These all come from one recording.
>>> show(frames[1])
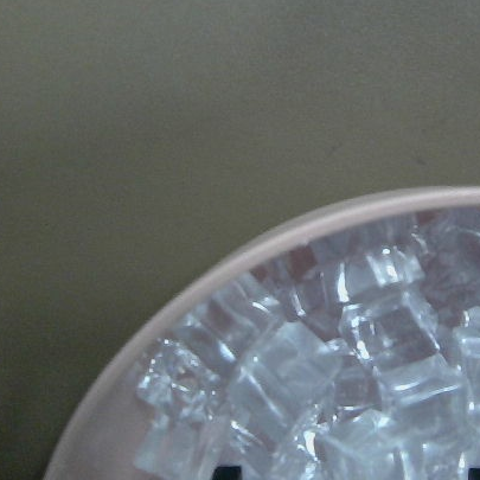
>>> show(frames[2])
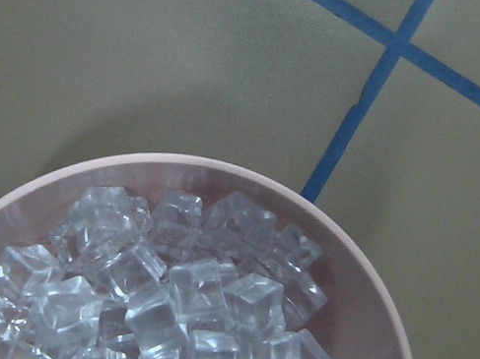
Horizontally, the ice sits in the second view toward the left.
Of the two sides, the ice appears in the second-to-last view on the right.
